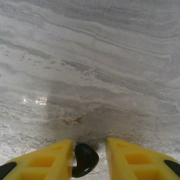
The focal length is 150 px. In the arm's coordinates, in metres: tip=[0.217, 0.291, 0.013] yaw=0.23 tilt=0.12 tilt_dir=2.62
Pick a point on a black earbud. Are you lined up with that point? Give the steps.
Black earbud: pixel (86, 158)
Where the gripper would land: (89, 145)
Gap right in the picture ≈ -0.001 m
Gap up in the picture ≈ -0.001 m
Picture right, in the arm's axes = (cos(yaw), sin(yaw)) = (cos(0.23), sin(0.23)) = (0.974, 0.228)
Picture up, in the arm's axes = (-sin(yaw), cos(yaw)) = (-0.228, 0.974)
Move = gap right × picture right + gap up × picture up = -0.001 × (0.974, 0.228) + (-0.001) × (-0.228, 0.974) = (-0.001, -0.001) m
New position = tip + move = (0.217, 0.291) + (-0.001, -0.001) = (0.216, 0.290) m
Distance to move = √((-0.001)² + (-0.001)²) = 0.001 m
Lined up (within 0.02 m)? 0.001 < 0.02, so yes
